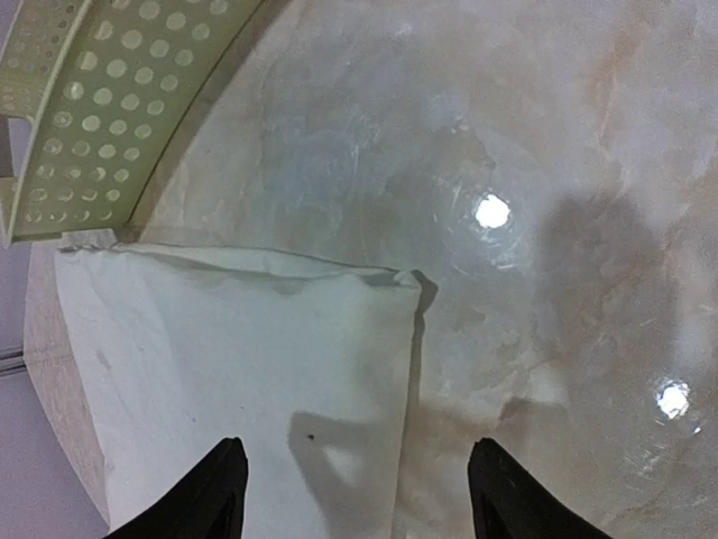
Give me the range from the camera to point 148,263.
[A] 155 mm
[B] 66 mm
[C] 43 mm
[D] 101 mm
[A] 155 mm
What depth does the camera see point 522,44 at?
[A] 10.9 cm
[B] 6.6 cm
[A] 10.9 cm
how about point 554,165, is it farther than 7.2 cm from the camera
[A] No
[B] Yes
[B] Yes
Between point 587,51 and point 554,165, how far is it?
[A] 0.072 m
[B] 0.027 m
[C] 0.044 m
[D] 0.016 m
[C] 0.044 m
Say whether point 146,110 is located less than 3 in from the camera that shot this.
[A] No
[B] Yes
[A] No
